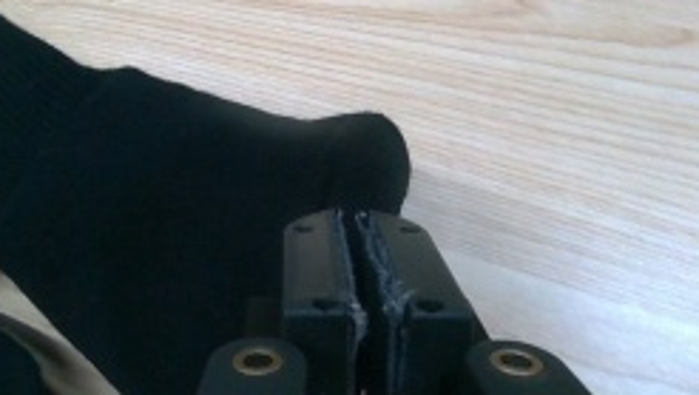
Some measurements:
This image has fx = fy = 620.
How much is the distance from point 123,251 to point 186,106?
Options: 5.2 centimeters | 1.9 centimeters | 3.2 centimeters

5.2 centimeters

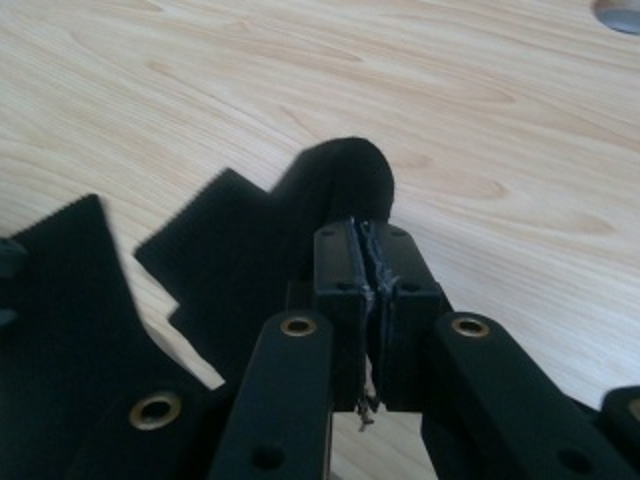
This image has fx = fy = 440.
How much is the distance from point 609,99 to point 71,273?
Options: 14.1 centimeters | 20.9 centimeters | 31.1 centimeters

31.1 centimeters

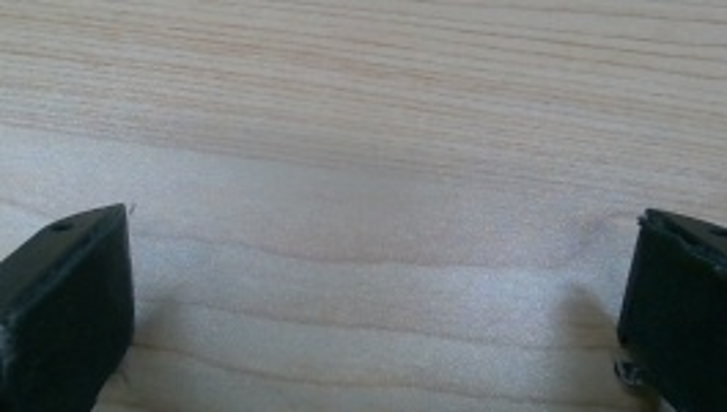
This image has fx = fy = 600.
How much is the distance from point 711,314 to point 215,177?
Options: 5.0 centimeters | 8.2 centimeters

8.2 centimeters

